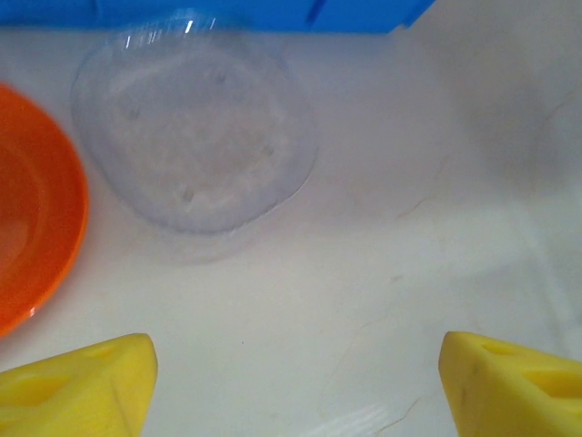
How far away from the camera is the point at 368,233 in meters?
0.27

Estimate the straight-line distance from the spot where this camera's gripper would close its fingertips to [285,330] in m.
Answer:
0.14

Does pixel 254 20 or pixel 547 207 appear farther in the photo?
pixel 547 207

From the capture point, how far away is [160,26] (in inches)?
9.68

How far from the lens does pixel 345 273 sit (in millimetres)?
254

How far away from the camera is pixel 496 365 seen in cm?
7.1

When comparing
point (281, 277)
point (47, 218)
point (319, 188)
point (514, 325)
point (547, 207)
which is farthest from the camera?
point (547, 207)

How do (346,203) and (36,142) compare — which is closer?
(36,142)

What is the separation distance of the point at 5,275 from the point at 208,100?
15.7 centimetres

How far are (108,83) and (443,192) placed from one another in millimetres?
266

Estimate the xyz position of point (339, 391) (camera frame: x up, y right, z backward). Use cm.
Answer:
(-11.3, 3.2, -23.3)

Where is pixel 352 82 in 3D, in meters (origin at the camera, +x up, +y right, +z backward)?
(0.113, 0.051, -0.297)

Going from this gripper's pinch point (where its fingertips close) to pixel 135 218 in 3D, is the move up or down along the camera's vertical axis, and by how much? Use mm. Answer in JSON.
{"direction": "up", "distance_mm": 34}

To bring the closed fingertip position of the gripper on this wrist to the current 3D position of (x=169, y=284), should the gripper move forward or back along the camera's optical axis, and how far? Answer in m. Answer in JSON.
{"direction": "forward", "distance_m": 0.119}

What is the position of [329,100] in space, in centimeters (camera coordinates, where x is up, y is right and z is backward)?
(9.3, 3.0, -28.5)

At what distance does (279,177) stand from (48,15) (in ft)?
0.56

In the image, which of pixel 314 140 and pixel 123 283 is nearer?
pixel 123 283

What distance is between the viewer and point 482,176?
32.4cm

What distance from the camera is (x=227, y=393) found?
0.21 m

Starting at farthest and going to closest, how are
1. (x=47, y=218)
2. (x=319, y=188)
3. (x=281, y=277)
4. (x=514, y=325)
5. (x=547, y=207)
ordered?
(x=547, y=207) → (x=514, y=325) → (x=319, y=188) → (x=281, y=277) → (x=47, y=218)

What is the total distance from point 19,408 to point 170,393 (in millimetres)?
155

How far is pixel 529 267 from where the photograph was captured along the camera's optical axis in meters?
0.32

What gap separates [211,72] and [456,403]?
0.804ft

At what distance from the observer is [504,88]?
0.36 meters

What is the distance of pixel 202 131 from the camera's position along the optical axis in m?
0.24

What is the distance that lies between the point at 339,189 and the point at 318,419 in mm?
156

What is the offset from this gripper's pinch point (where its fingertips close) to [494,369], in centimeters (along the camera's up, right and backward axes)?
(0.5, 3.9, 2.3)
